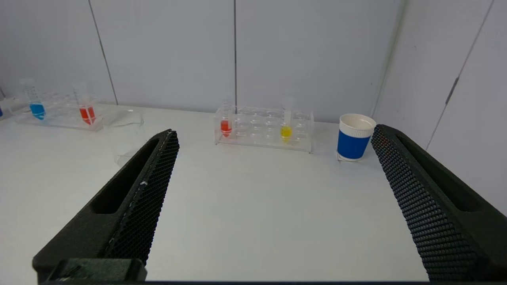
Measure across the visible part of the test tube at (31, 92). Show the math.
Actual size ≈ 10.8 cm
Opposite edges: (26, 78), (42, 119)
Size in the image = √((42 - 26)² + (119 - 78)²) = 44 px
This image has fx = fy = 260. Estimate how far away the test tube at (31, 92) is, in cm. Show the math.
Distance from the camera = focal length × actual size / size in the image = 260 × 10.8 / 44 = 63.8 cm
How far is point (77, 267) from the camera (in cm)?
6.0
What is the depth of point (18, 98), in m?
0.833
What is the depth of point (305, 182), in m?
0.520
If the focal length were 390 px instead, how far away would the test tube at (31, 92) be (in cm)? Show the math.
Distance from the camera = focal length × actual size / size in the image = 390 × 10.8 / 44 = 95.7 cm
